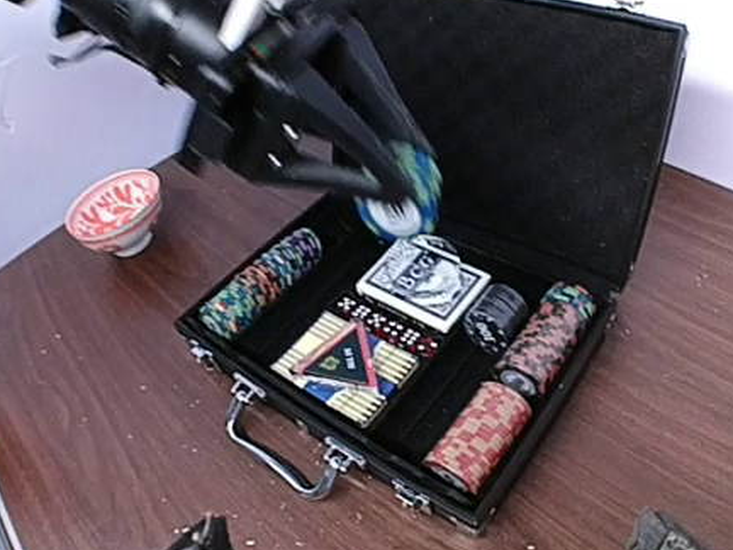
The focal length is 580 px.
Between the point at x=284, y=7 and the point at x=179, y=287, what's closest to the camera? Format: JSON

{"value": "point at x=284, y=7"}

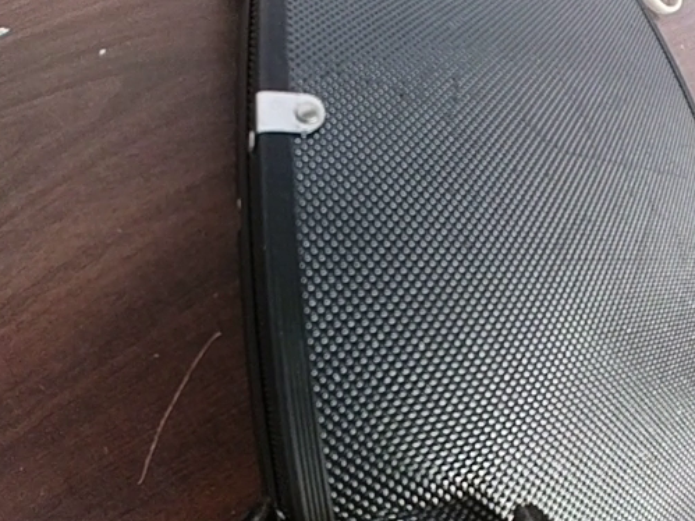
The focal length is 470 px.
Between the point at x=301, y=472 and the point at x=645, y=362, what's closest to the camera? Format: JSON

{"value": "point at x=301, y=472"}

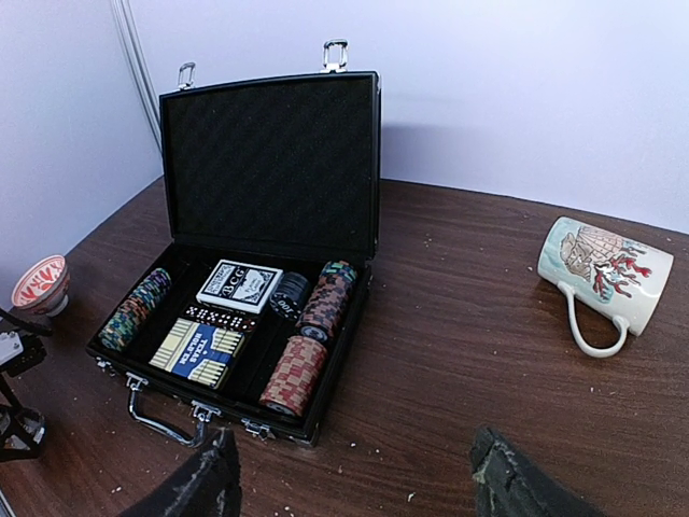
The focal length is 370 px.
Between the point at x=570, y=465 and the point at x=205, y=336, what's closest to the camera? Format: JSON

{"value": "point at x=570, y=465"}

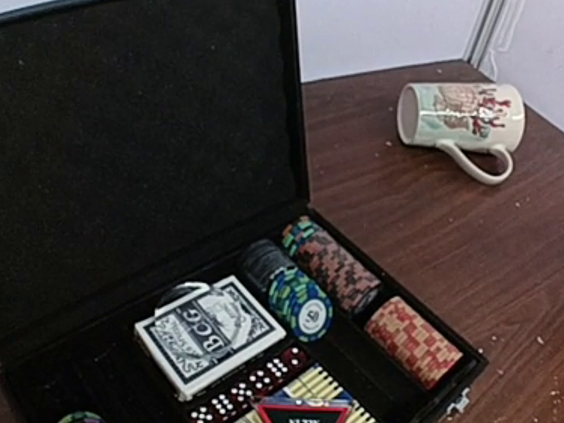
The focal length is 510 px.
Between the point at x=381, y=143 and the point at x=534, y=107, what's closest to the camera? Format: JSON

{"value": "point at x=381, y=143"}

